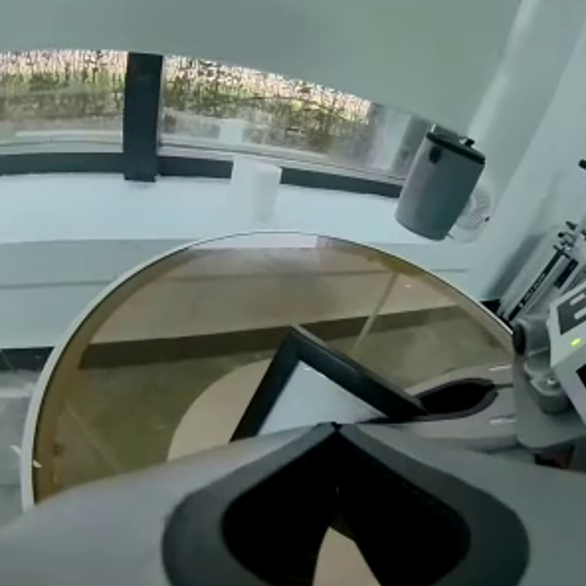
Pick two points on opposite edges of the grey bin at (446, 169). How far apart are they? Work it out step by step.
Physical span ≈ 19.0 cm
Opposite edges: (410, 171), (467, 198)
Apparent span = sqrt((467 - 410)^2 + (198 - 171)^2) = 63 px
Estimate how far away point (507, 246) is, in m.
1.141
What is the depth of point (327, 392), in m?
0.180
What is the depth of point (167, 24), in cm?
44.0
